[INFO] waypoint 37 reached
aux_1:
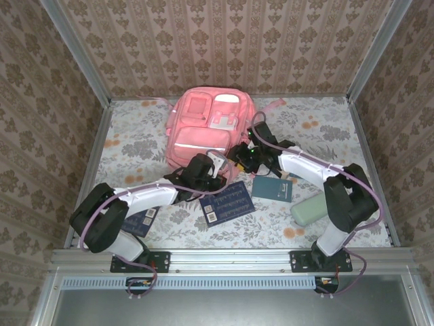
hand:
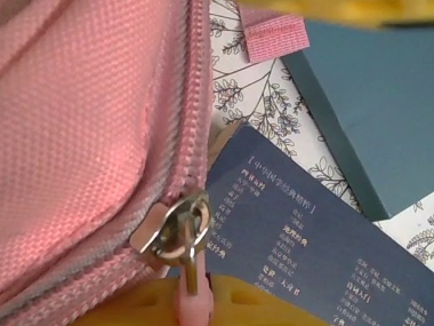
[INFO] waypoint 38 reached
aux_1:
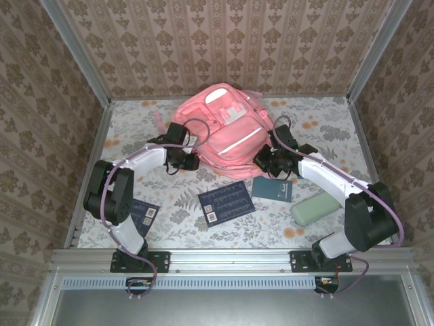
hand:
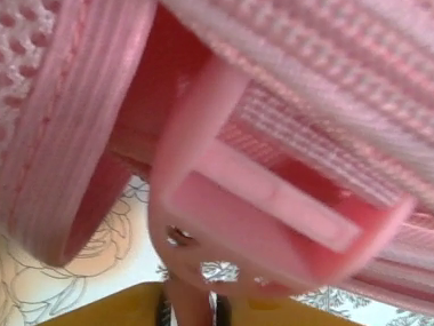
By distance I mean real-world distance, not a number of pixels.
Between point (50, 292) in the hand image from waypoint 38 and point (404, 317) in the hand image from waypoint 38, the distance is 12.4 centimetres.
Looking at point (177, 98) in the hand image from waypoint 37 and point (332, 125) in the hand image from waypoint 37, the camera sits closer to point (177, 98) in the hand image from waypoint 37.
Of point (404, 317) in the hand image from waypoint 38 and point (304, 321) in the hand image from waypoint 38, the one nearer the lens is point (304, 321) in the hand image from waypoint 38.
